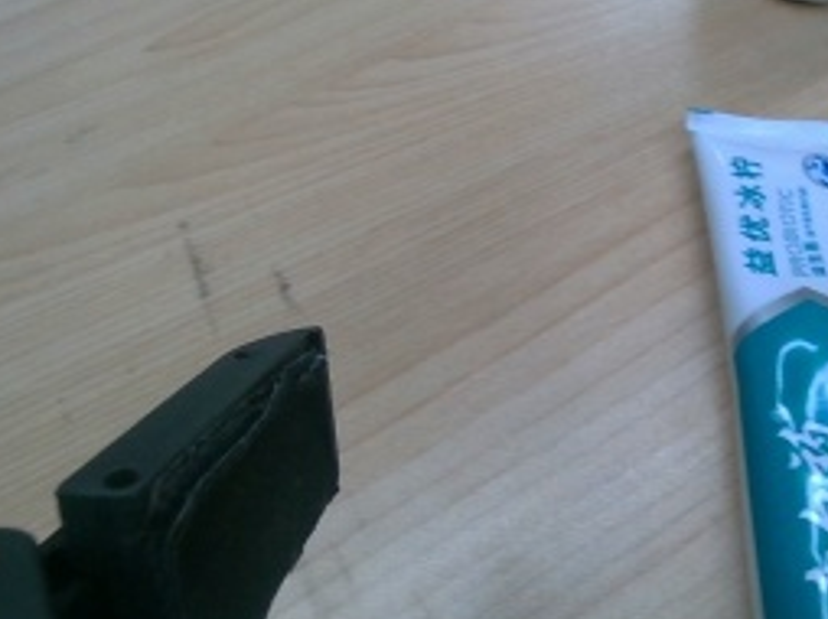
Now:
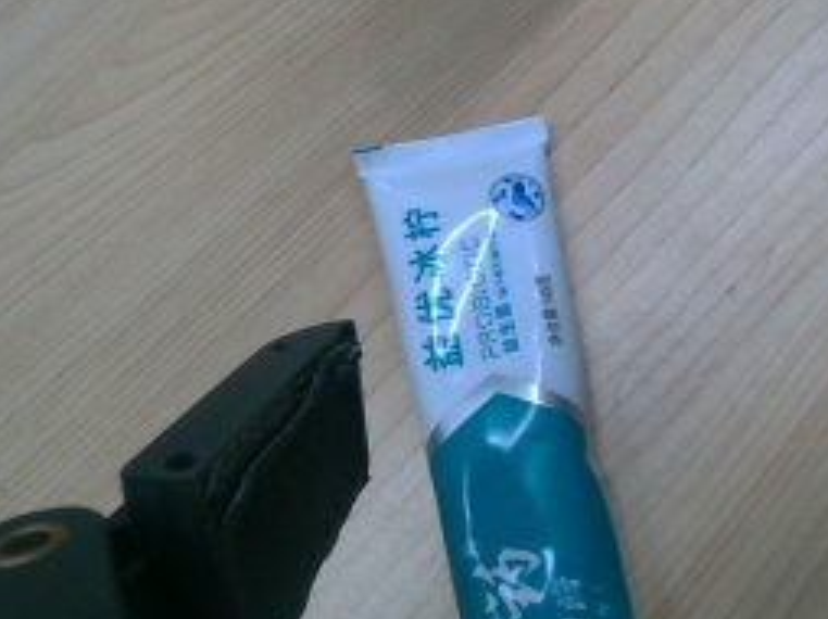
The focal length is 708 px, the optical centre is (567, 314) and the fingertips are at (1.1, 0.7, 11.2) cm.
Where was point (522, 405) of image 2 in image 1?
out of view
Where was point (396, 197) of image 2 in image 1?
[722, 147]
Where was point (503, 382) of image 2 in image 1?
[813, 295]
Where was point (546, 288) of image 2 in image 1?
out of view
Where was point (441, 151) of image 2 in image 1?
[758, 129]
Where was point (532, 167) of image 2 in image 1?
out of view
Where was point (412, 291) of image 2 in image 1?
[736, 213]
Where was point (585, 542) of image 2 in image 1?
out of view
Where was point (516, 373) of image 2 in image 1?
[824, 291]
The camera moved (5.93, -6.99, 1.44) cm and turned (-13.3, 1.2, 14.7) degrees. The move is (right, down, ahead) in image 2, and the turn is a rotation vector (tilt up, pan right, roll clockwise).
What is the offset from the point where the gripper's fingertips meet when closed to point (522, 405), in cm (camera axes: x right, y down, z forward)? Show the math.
Match in image 1: out of view, so can't triangulate
Depth ≈ 14.3 cm
Right of the camera = (x - centre x) · depth / focal length = (522 - 567) · 14.3 / 708 = -0.9 cm
Down from the camera = (y - centre y) · depth / focal length = (405 - 314) · 14.3 / 708 = 1.8 cm
From the fingertips = (right, down, depth) - fingertips = (-0.9, 1.8, 14.3) - (1.1, 0.7, 11.2) = (-2.0, 1.1, 3.1) cm
Between the fingers? no
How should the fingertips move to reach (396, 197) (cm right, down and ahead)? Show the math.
Match in image 1: (722, 147)
Lens distortion: small
With the camera's turn undone = (722, 147) rotated by (13.3, -1.2, -14.7) degrees = (647, -74)
Parallax in y = -74 - 197 = -271 px
Pixels from centre = -74 - 314 = -388 px
Depth = (focal length · move down - pixels from centre · move ahead) / parallax = (708 · (-6.99) - (-388) · 1.44) / (-271) = (-4948.92 - (-558.72)) / (-271) = -4390.2 / (-271) = 16.2 cm
Right of the camera = (x - centre x) · depth / focal length = (396 - 567) · 16.2 / 708 = -3.9 cm
Down from the camera = (y - centre y) · depth / focal length = (197 - 314) · 16.2 / 708 = -2.7 cm
From the fingertips = (right, down, depth) - fingertips = (-3.9, -2.7, 16.2) - (1.1, 0.7, 11.2) = (-5.0, -3.4, 5.0) cm
Between the fingers? no
